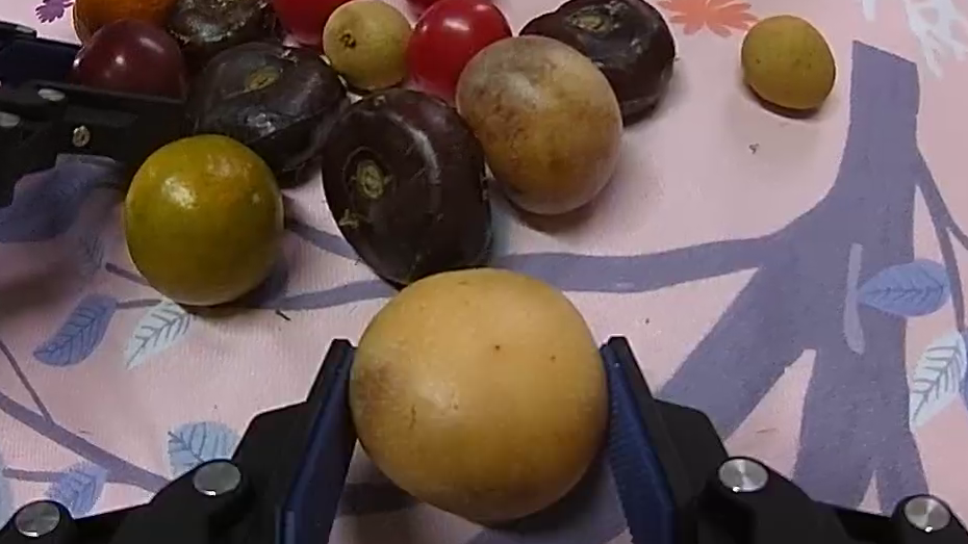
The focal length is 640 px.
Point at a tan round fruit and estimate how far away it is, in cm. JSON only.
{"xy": [479, 394], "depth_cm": 9.3}
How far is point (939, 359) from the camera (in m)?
0.115
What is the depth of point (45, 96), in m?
0.123
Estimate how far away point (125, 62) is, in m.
0.162
